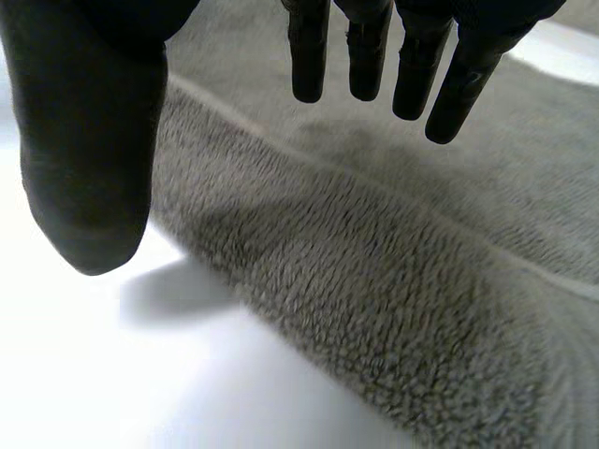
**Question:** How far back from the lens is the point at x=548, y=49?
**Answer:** Approximately 49.5 centimetres

